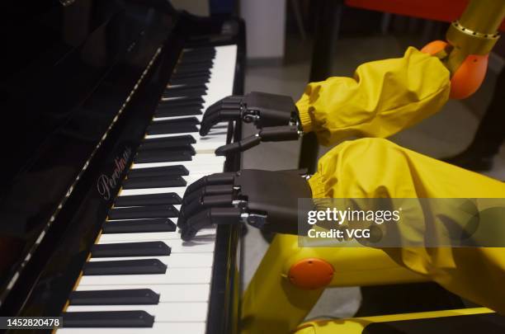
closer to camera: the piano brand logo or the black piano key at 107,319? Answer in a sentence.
Checking the piano brand logo against the black piano key at 107,319, the one with less depth is the black piano key.
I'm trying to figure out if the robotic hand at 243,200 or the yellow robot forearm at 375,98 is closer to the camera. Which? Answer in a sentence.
Between the robotic hand at 243,200 and the yellow robot forearm at 375,98, the lens is nearest to the robotic hand.
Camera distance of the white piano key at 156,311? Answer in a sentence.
The scene depth at the white piano key at 156,311 is 44.0 centimetres.
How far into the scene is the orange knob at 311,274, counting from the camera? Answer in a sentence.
The depth of the orange knob at 311,274 is 54.3 centimetres.
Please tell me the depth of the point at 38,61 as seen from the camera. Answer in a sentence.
In this image, the depth of the point at 38,61 is roughly 53.8 centimetres.
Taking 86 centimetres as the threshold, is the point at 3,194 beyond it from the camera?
no
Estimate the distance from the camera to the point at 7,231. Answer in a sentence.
The depth of the point at 7,231 is 41.8 centimetres.
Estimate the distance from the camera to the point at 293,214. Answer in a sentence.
The range from the camera to the point at 293,214 is 43.4 centimetres.
